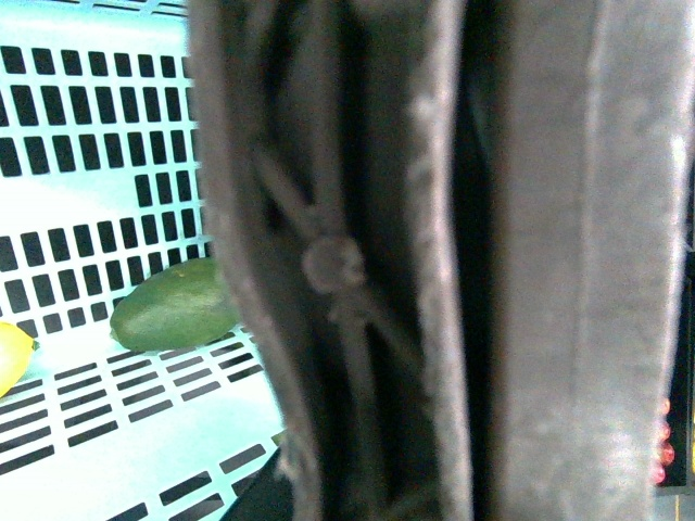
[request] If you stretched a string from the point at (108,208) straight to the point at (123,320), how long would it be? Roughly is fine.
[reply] Roughly 7 cm
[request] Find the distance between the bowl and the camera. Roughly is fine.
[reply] Not visible
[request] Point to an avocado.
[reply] (175,307)
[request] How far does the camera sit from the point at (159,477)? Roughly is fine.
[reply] Roughly 21 cm
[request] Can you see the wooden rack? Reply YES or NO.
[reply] NO
